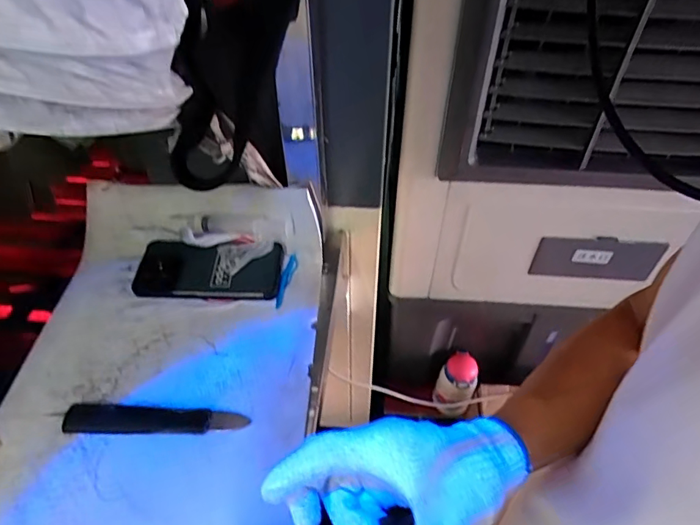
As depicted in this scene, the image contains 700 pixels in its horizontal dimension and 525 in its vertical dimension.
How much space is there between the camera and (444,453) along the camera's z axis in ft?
1.07

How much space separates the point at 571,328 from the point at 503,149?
17.03 inches

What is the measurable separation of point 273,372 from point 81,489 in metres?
0.19

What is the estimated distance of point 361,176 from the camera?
623mm

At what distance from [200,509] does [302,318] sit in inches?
8.29

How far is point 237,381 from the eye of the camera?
489 mm

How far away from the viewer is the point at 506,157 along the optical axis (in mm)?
627

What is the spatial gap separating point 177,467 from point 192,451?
0.058ft

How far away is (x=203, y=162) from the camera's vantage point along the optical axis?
1.557 feet

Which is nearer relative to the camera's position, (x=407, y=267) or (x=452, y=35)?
(x=452, y=35)

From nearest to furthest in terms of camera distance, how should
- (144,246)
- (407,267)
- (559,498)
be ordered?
(559,498), (144,246), (407,267)

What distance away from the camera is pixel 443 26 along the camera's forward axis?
522 mm

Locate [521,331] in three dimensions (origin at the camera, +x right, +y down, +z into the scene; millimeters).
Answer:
(332, 133, 934)

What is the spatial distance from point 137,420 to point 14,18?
33.9 centimetres

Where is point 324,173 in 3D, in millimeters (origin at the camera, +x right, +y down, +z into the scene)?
(-31, -106, 576)

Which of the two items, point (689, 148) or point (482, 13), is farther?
point (689, 148)

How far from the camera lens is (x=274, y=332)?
529 mm

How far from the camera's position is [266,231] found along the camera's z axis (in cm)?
58.6

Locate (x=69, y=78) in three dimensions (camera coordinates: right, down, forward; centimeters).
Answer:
(-17.7, -11.6, 30.6)

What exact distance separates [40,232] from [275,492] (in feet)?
1.83

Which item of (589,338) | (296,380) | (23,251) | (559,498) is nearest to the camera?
(559,498)

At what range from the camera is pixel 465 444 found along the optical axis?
337 mm

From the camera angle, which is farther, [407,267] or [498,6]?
[407,267]
